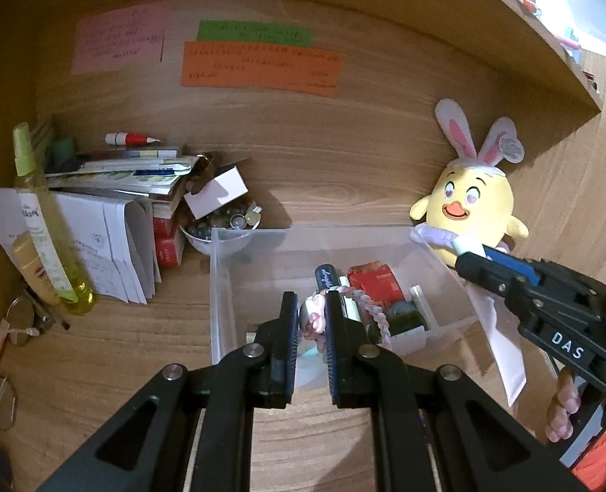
Range to pixel (102, 118)? A rough figure will do.
Answer: 254 millimeters
which one is more distant pixel (267, 456) or pixel (297, 256)
Answer: pixel (297, 256)
Estimate the true distance between pixel (213, 42) and pixel (483, 219). A rough figure will do.
Answer: 439 millimeters
